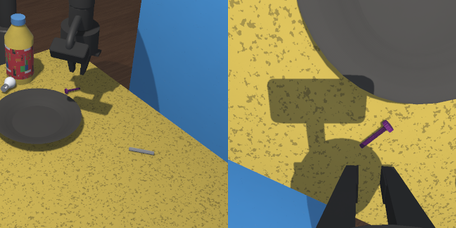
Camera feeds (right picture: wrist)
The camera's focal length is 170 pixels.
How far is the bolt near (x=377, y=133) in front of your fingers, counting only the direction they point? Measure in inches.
1.9 in.

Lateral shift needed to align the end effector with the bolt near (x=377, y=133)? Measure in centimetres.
Right: 1.1 cm.

